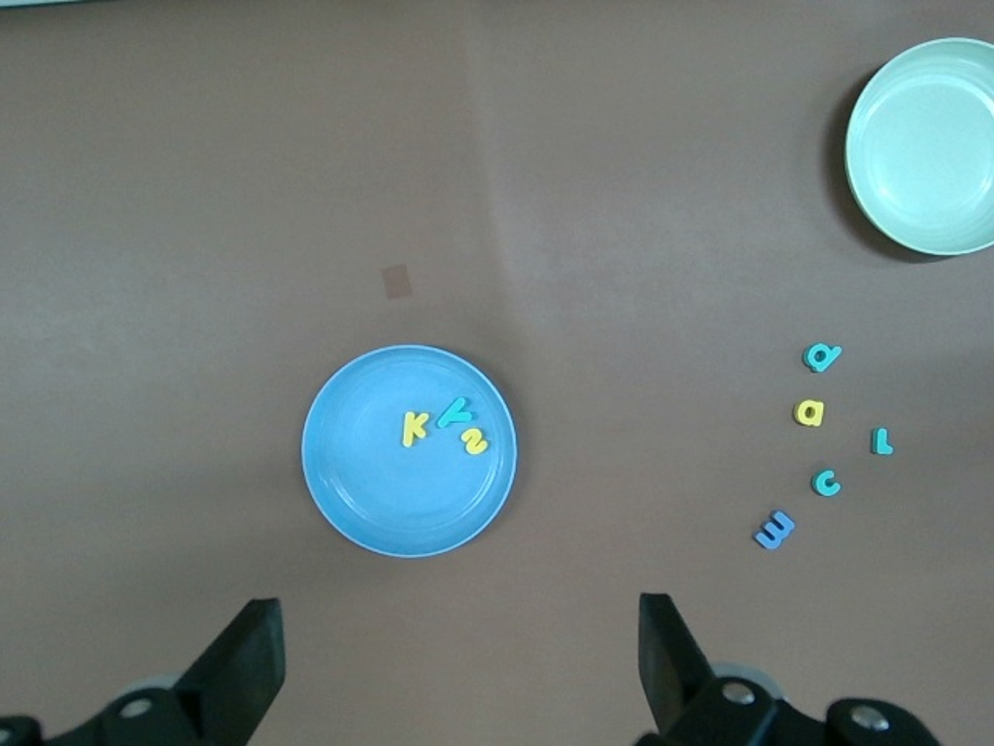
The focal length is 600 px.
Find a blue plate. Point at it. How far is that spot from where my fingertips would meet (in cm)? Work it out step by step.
Where the fingertips would meet: pixel (464, 607), depth: about 16.4 cm
Blue plate: pixel (415, 498), depth: about 57.5 cm
Forward = object depth - fingertip depth = 57.5 - 16.4 = 41.1 cm
Right of the fingertips: about -7.2 cm
Down from the fingertips: about 5.1 cm
Total distance = sqrt(forward^2 + right^2 + down^2) = sqrt(41.1^2 + (-7.2)^2 + 5.1^2) = 42.0 cm
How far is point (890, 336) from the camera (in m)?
0.59
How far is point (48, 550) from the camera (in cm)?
57.3
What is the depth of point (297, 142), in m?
0.56
